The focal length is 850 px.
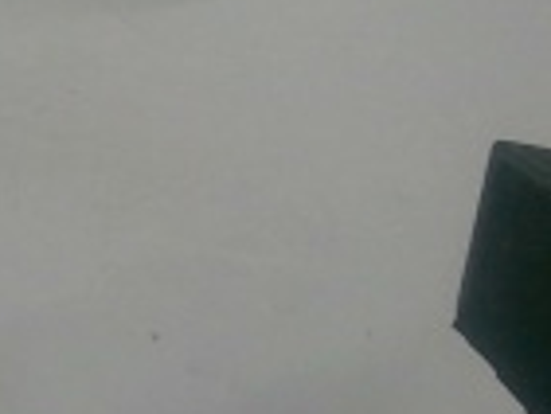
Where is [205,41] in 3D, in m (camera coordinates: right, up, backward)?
(-0.022, 0.049, -0.255)

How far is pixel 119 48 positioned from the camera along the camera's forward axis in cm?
24.6

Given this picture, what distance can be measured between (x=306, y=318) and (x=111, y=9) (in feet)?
0.429

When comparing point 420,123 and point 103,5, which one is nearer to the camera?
point 420,123

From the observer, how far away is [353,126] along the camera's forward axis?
0.232 m

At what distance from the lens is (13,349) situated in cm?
16.2

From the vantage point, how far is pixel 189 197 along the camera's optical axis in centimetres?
20.3

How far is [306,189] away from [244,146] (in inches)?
0.82

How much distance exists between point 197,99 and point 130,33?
0.038 m

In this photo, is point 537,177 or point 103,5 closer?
point 537,177

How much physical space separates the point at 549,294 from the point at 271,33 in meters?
0.181

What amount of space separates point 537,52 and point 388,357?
0.130 m

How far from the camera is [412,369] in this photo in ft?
0.573

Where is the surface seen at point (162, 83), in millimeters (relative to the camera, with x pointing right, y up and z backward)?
(-32, 34, -236)

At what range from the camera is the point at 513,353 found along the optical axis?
0.097 m

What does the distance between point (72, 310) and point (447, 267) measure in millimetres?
82

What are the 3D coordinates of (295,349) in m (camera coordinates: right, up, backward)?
(0.003, -0.028, -0.174)

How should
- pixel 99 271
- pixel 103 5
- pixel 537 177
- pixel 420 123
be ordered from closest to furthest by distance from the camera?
pixel 537 177 → pixel 99 271 → pixel 420 123 → pixel 103 5

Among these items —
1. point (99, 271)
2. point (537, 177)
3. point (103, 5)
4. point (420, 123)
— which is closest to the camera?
point (537, 177)

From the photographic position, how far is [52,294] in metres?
0.174

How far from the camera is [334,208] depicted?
207mm

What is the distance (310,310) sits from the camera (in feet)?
0.597
